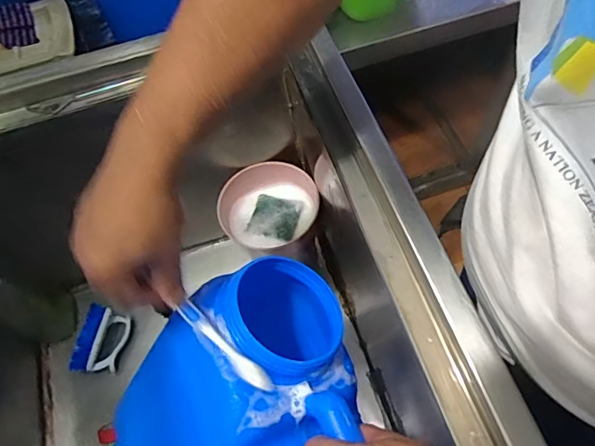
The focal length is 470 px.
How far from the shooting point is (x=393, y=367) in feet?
2.619

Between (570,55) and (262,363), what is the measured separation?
1.045 feet

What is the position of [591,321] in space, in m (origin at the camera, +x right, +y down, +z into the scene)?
(0.172, 0.058, 0.264)

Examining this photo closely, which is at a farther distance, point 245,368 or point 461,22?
point 461,22

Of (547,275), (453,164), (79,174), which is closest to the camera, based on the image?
(547,275)

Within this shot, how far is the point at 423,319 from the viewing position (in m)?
0.402

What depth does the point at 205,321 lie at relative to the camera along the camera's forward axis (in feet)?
1.330

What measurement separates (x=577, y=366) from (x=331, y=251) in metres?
0.607

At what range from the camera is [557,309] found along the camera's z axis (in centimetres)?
28.1

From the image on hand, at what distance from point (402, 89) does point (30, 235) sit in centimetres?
126.9

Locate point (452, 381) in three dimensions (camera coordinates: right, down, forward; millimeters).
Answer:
(127, 130, 377)

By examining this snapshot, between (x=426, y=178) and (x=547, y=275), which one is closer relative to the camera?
(x=547, y=275)

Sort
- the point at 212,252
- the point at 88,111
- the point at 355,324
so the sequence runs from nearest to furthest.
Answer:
the point at 88,111 < the point at 355,324 < the point at 212,252

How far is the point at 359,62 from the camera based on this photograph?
0.927m

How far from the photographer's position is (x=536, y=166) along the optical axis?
26.3 cm

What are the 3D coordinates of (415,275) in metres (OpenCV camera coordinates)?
(0.107, 0.048, 0.423)

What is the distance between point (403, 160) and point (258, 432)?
4.178 ft

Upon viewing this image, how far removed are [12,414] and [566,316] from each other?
860 millimetres

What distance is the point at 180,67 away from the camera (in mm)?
312

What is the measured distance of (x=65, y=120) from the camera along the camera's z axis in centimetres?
58.5

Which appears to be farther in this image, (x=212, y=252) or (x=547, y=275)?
(x=212, y=252)

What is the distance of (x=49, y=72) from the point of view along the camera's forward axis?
0.559 m

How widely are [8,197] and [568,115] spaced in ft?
2.192
